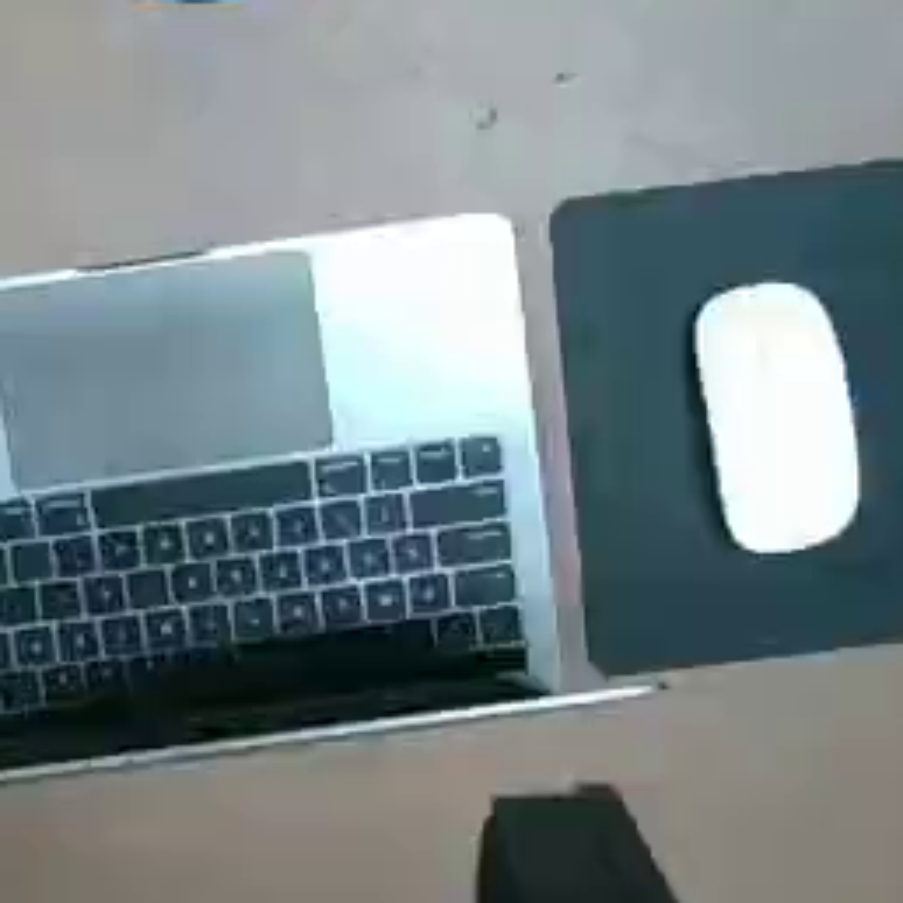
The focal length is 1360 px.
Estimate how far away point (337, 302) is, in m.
0.564
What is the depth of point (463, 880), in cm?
60.4
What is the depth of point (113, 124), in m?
0.559
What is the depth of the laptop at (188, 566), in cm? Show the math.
Real size ≈ 20.7 cm
Edges: (146, 262), (213, 747)
Apparent size = √((213 - 146)² + (747 - 262)²) = 490 px
Depth = focal length × real size / apparent size = 1360 × 20.7 / 490 = 57.5 cm
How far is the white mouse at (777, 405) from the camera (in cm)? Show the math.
Real size ≈ 11.1 cm
Edges: (758, 286), (802, 549)
Apparent size = √((802 - 758)² + (549 - 286)²) = 267 px
Depth = focal length × real size / apparent size = 1360 × 11.1 / 267 = 56.5 cm
